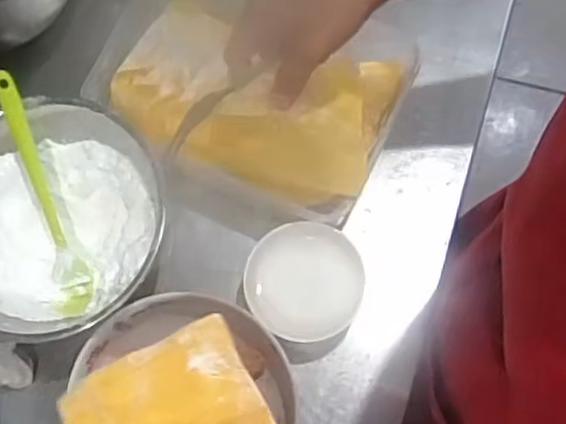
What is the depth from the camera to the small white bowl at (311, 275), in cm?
54.3
